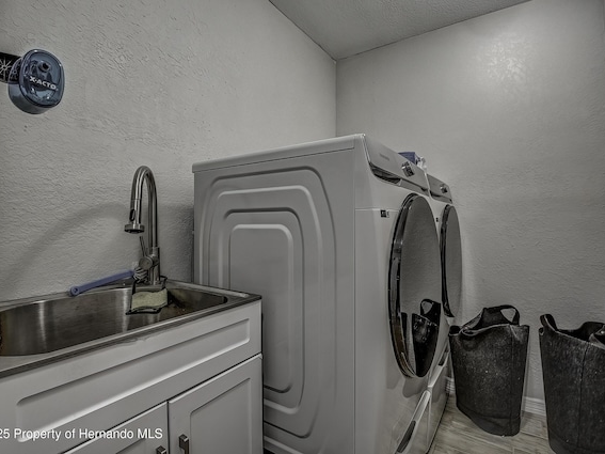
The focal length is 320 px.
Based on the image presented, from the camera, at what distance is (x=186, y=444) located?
0.98 metres

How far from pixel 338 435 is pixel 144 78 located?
1.85 meters

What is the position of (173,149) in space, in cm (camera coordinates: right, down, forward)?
(-71, -43, 176)

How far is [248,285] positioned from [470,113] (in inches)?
86.7

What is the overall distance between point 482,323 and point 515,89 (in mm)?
1752

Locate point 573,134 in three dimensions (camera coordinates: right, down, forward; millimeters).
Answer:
(1861, -637, 2105)

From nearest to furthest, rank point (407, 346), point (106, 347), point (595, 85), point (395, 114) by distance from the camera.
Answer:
point (106, 347), point (407, 346), point (595, 85), point (395, 114)

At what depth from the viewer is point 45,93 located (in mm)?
878

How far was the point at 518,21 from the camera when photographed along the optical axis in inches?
90.5

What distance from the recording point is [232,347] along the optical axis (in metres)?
1.18

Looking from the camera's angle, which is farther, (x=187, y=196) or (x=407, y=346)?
(x=187, y=196)

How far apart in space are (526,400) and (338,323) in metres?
2.03

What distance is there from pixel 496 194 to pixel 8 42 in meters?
2.84

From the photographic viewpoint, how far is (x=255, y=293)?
1461mm

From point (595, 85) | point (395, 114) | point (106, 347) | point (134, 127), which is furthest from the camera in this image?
point (395, 114)

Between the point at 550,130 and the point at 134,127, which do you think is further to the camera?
the point at 550,130

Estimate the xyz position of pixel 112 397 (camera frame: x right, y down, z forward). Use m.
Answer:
(-0.49, 0.44, 0.84)

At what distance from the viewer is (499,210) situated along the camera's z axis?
2342mm

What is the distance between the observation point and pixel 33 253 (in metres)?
1.27

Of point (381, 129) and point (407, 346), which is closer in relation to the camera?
point (407, 346)

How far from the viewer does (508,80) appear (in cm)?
232

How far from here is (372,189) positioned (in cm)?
116

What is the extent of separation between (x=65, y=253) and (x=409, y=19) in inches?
111
